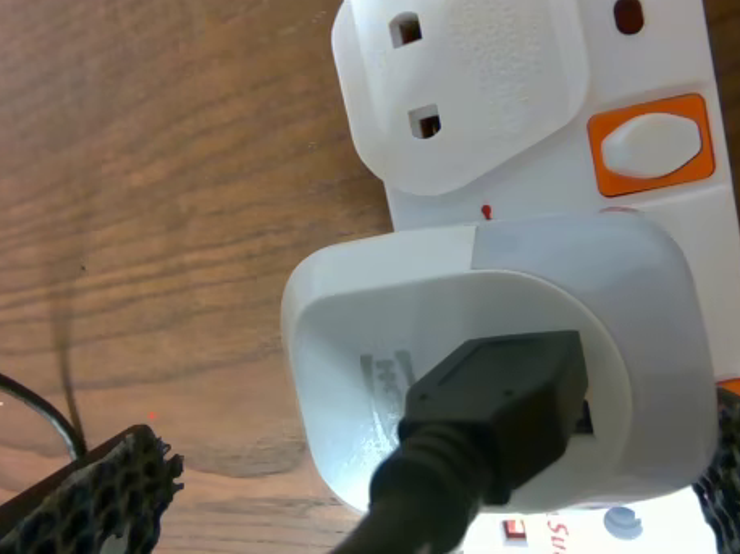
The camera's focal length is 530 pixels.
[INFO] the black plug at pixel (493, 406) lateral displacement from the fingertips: 0.008 m right
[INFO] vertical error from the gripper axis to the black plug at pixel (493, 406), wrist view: 0.039 m up
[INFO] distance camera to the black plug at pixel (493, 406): 0.048 m
